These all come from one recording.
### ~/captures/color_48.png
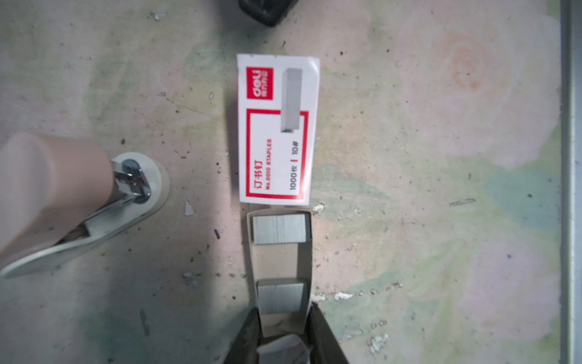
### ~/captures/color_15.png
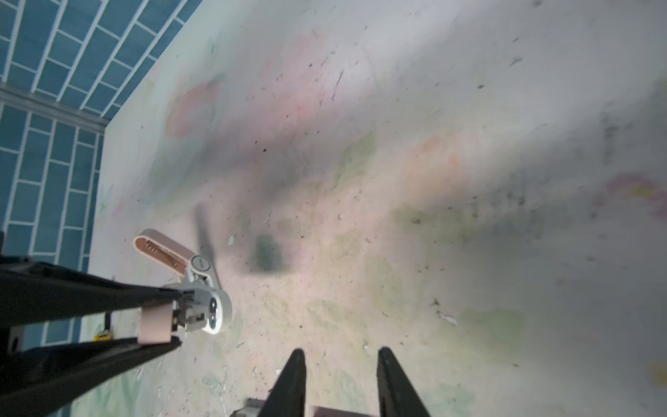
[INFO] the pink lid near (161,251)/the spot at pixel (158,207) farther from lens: the spot at pixel (158,207)
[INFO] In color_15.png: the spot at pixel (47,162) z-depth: 627 mm
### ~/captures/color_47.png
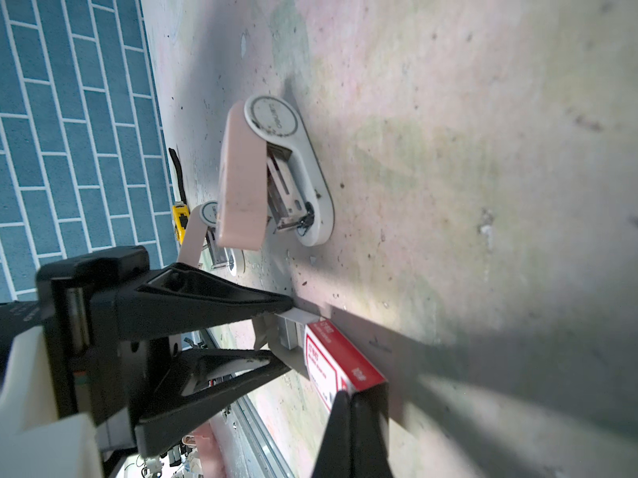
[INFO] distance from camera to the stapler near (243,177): 108 mm
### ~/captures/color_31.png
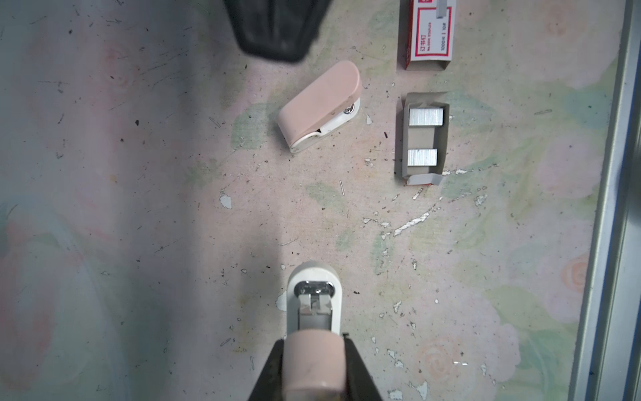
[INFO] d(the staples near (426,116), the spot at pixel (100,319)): 340 mm
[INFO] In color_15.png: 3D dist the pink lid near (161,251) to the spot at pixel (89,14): 499 mm
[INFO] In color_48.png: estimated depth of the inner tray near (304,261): 96 mm
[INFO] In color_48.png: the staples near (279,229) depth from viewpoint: 93 mm
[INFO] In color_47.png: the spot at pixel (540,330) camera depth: 55 mm
